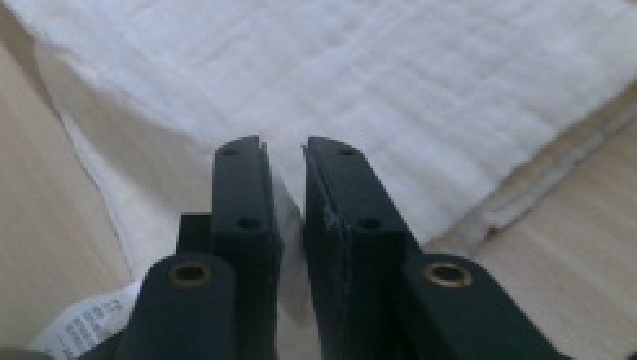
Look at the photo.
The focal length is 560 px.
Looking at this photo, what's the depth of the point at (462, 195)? 11.3 cm
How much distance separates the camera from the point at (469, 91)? 13.1 cm
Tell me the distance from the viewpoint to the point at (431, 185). 11.6 cm
